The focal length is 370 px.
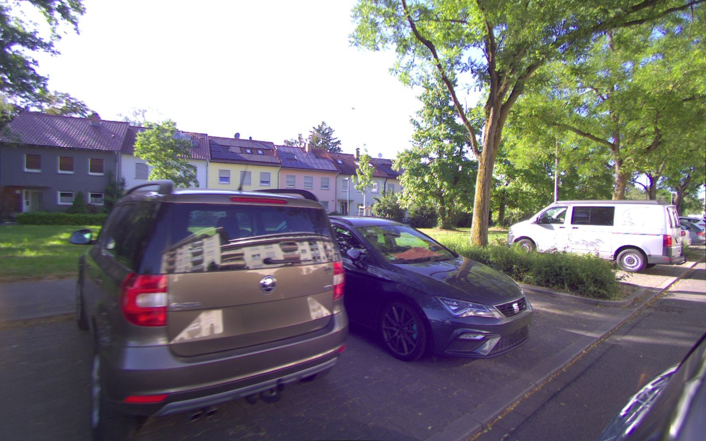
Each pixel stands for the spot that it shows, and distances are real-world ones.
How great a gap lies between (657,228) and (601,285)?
196 inches

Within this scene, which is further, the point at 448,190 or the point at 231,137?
the point at 231,137

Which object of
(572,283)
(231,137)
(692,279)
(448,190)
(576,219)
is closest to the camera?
(572,283)

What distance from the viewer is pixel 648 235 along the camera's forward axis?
1012 centimetres

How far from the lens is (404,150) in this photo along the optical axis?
29.3 m

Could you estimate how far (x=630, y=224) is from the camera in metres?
10.5

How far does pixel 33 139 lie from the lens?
29558 mm

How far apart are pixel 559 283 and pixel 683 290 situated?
9.24 ft

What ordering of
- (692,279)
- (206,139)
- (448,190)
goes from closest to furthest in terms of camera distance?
(692,279)
(448,190)
(206,139)

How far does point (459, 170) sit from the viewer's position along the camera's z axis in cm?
2926

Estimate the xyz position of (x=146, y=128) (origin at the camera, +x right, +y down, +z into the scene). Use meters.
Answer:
(-11.97, -5.04, 21.70)

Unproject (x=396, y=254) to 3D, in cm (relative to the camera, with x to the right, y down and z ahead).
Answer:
(61, 46, 457)

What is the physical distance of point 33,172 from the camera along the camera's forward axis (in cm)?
2966

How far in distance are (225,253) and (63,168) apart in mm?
35196

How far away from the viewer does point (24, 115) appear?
32.8m

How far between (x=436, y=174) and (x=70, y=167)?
30.2 meters

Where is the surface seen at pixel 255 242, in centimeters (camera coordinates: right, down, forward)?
(-59, 16, 234)

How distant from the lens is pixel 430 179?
32327 millimetres

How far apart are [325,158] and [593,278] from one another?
1598 inches

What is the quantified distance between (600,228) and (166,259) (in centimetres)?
1198

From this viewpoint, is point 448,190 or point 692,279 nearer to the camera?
point 692,279

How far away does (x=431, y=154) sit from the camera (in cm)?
3001

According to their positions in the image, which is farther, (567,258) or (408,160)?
(408,160)
